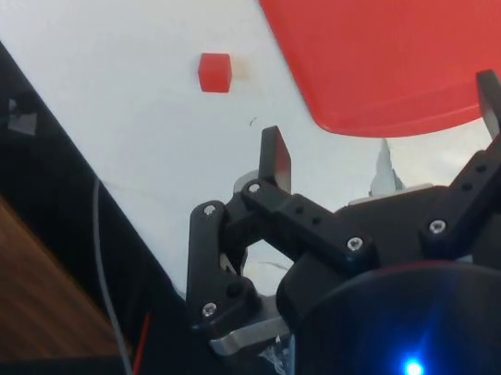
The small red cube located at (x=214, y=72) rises 2.9 centimetres from the table.
